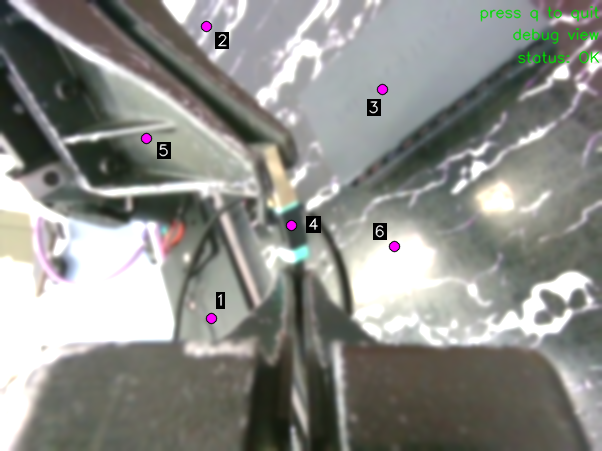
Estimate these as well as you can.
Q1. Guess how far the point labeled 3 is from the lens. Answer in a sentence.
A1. Along the camera's viewing axis, the point labeled 3 is 265 mm out.

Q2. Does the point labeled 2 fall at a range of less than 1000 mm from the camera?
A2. yes

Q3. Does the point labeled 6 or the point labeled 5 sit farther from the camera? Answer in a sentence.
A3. Comparing the point labeled 6 with the point labeled 5, the object at greater depth is the point labeled 6.

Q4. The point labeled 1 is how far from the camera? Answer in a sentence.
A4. The camera sees the point labeled 1 at a depth of 394 mm.

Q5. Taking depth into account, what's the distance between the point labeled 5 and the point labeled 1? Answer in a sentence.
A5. As the crow flies, the point labeled 5 to the point labeled 1 is 300 mm.

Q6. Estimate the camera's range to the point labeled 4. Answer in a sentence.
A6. Looking through the camera, the point labeled 4 is about 130 mm away.

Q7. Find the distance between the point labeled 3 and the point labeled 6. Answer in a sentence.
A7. The distance separating the point labeled 3 and the point labeled 6 is roughly 114 mm.

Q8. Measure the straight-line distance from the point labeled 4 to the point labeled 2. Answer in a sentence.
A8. The vector from the point labeled 4 to the point labeled 2 has a length of 453 mm.

